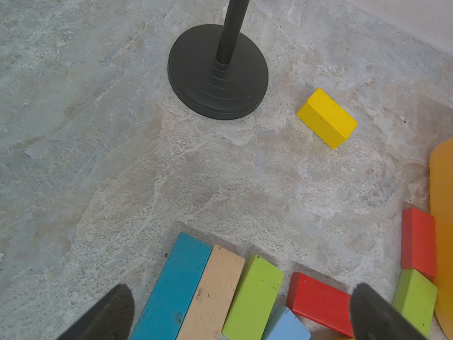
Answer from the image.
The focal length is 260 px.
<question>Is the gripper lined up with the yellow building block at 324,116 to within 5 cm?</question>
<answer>No</answer>
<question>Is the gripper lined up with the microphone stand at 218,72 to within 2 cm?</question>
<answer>No</answer>
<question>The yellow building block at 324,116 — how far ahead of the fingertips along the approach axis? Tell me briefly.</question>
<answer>Estimated 19 cm.</answer>
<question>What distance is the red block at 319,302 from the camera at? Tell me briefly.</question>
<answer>Maybe 21 cm.</answer>
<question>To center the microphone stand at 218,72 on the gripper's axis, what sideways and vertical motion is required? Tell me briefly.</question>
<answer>Shift 3 cm to the left and 3 cm up.</answer>
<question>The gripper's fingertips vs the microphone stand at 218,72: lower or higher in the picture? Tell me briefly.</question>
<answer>In the picture, the gripper's fingertips appear lower than the microphone stand at 218,72.</answer>
